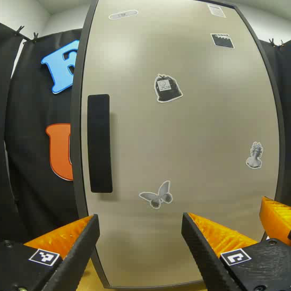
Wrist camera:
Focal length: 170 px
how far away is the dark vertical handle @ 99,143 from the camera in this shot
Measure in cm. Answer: approximately 23.7 cm
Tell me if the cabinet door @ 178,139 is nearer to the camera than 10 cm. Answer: nope
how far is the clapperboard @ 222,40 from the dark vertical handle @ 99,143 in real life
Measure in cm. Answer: approximately 33.9 cm
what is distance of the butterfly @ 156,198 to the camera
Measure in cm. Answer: approximately 26.3 cm
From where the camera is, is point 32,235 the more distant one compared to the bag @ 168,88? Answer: yep
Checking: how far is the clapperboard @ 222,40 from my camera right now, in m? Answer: approximately 0.268 m
